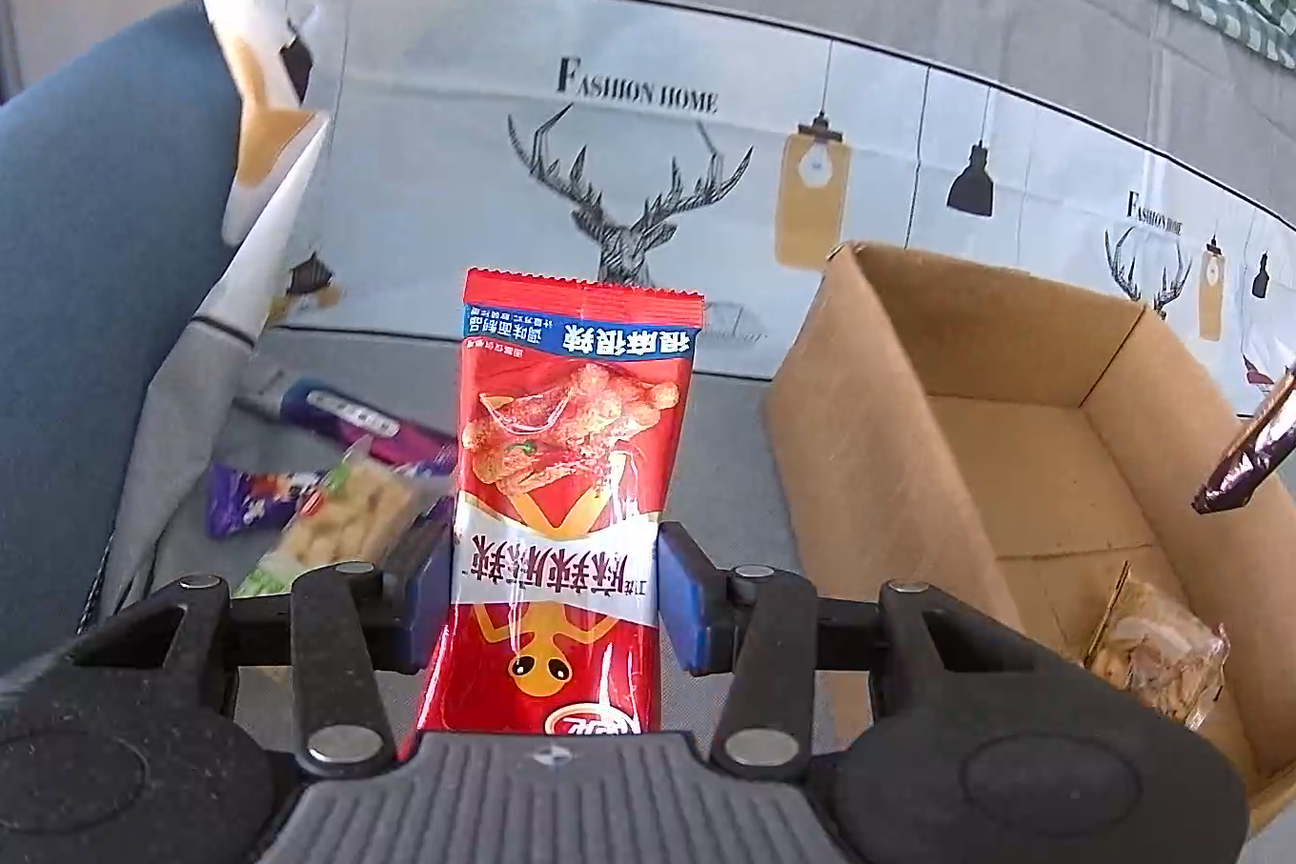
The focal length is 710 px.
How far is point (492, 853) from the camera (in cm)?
4.8
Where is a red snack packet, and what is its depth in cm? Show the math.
Pixel: (574, 373)
Endpoints: (456, 500), (659, 522)
Apparent span = sqrt((659 - 456)^2 + (522 - 500)^2) = 204 px
Real span: about 4.4 cm
Depth = focal length * real span / apparent span = 710 * 4.4 / 204 = 15.3 cm
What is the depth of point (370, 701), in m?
0.067
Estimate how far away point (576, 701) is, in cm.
13.5
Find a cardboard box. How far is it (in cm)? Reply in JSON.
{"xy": [986, 434], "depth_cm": 40.9}
